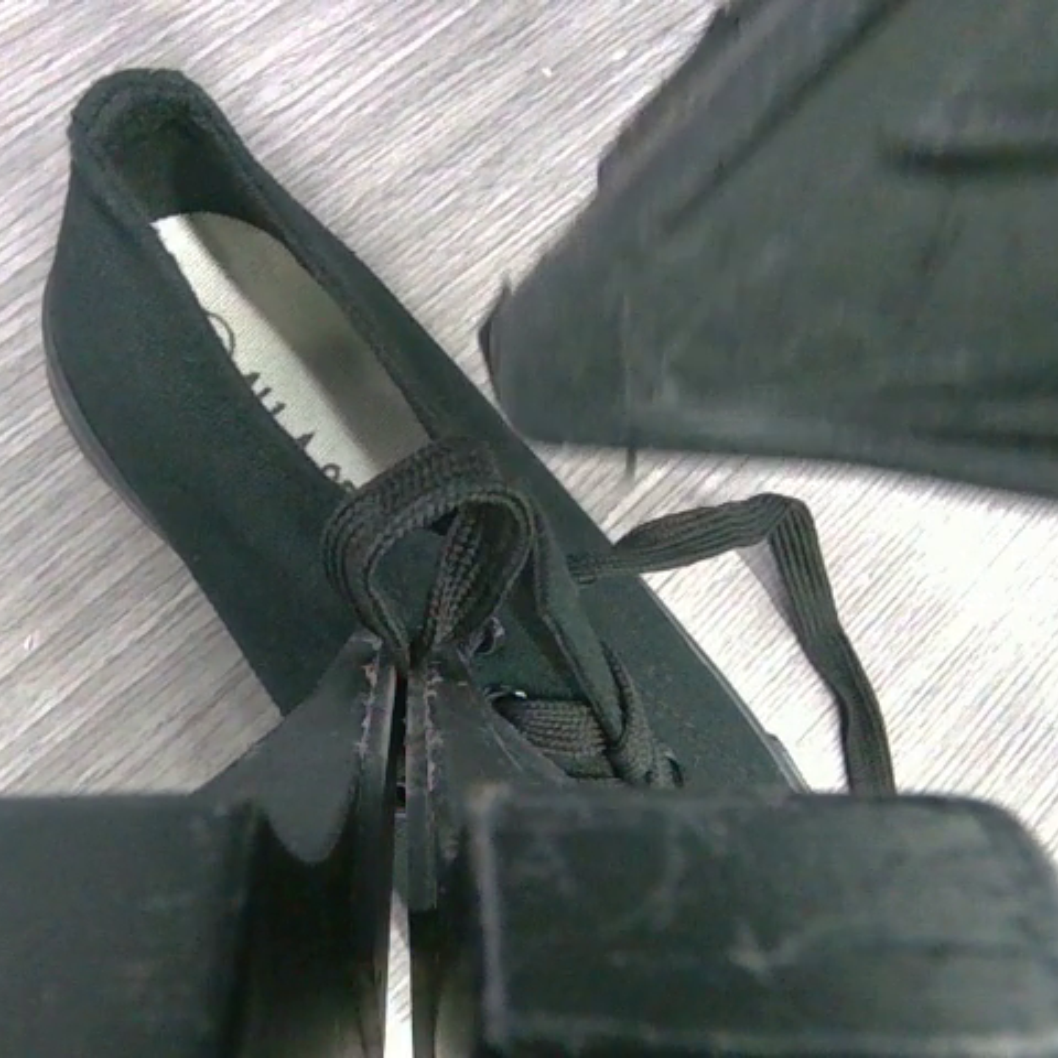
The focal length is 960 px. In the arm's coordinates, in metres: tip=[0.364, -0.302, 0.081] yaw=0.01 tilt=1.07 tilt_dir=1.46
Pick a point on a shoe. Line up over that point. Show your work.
Shoe: pixel (186, 419)
Where the gripper would land: (338, 667)
Error right in the picture ≈ -0.034 m
Error up in the picture ≈ 0.037 m
Picture right, in the arm's axes = (cos(yaw), sin(yaw)) = (cos(0.01), sin(0.01)) = (1.000, 0.010)
Picture up, in the arm's axes = (-sin(yaw), cos(yaw)) = (-0.010, 1.000)
Move = error right · picture right + error up · picture up = -0.034 · (1.000, 0.010) + 0.037 · (-0.010, 1.000) = (-0.034, 0.037) m
New position = tip + move = (0.364, -0.302) + (-0.034, 0.037) = (0.330, -0.265) m
Length of the move = √((-0.034)² + 0.037²) = 0.050 m
Lined up already (within 0.02 m)? 0.050 ≥ 0.02, so no
